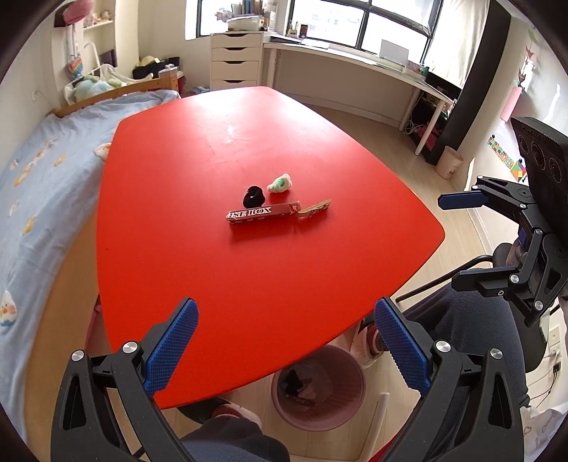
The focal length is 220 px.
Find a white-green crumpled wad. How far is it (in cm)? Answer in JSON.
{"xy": [280, 183], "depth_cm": 29.6}
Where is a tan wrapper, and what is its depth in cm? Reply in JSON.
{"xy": [316, 209], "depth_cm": 28.2}
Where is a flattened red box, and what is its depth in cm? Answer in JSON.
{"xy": [263, 214], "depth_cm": 26.3}
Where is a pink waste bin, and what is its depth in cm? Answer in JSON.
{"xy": [350, 409], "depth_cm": 36.7}
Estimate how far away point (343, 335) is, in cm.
65.4
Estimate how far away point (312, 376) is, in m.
0.543
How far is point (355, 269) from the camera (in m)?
0.249
